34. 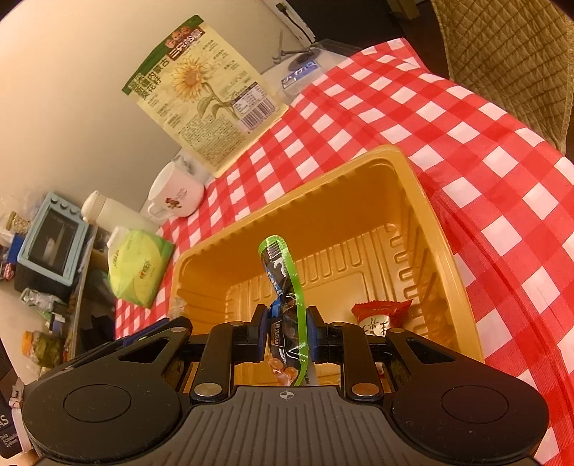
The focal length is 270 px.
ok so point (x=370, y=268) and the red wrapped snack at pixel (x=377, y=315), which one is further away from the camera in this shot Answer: point (x=370, y=268)
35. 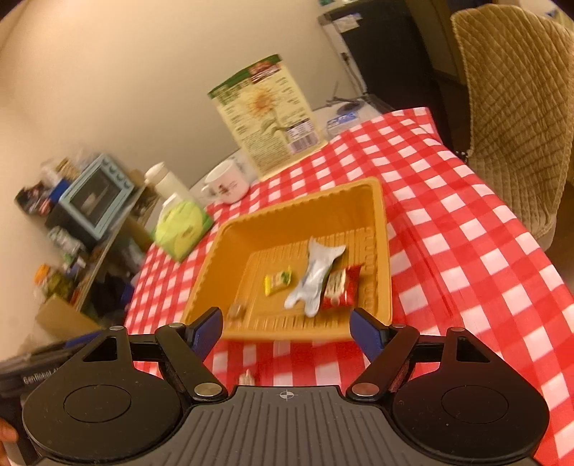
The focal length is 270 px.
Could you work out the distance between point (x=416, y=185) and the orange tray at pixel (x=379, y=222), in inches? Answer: 5.9 in
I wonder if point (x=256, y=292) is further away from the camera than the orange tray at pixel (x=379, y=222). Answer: yep
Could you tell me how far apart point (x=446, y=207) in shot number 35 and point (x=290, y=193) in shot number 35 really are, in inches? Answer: 12.2 in
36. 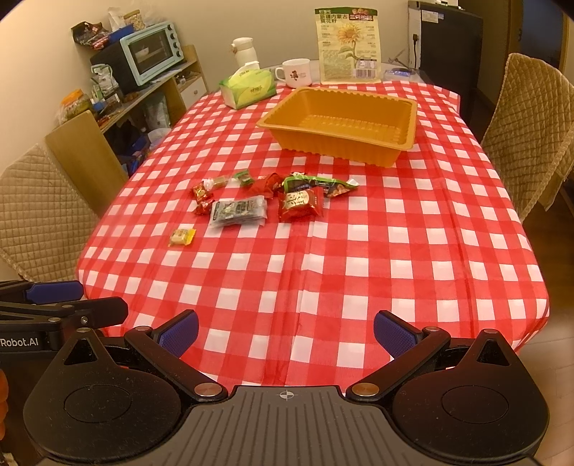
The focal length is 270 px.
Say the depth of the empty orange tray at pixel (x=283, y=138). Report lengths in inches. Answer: 18.3 in
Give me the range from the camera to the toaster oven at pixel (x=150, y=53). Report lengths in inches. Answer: 39.9 in
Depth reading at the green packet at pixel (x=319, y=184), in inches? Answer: 15.1 in
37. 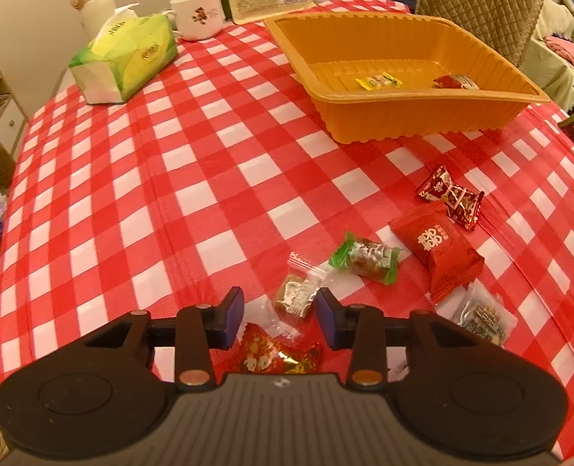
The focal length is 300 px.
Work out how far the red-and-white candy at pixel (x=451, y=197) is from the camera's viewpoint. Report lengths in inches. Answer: 7.7 in
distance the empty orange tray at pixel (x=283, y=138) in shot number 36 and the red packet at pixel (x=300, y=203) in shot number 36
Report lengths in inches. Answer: 7.0 in
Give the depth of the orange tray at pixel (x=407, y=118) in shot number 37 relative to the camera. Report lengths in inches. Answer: 8.4 in
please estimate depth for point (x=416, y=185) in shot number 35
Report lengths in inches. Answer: 14.7 in
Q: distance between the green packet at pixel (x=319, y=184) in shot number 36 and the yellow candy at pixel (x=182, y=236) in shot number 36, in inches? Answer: 8.7 in
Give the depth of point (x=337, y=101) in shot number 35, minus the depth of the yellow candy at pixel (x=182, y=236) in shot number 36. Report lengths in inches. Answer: 12.9 in
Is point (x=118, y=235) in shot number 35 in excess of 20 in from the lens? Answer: yep
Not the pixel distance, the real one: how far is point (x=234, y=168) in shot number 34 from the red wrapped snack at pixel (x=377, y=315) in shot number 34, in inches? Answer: 14.5 in
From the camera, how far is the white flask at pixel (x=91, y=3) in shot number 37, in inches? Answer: 11.0 in
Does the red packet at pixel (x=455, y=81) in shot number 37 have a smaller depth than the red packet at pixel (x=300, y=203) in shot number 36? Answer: yep
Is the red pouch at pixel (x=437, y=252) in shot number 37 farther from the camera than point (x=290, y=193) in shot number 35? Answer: nope
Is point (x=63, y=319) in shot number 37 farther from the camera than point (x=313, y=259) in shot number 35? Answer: nope
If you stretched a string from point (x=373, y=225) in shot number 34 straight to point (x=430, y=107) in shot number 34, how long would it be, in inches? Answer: 6.8 in
